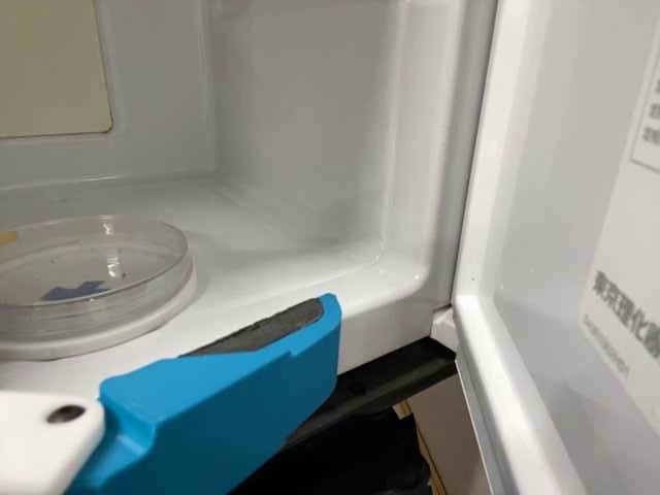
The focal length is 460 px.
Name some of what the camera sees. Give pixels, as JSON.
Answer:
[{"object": "clear petri dish", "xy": [98, 270]}]

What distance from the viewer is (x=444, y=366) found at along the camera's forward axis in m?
0.206
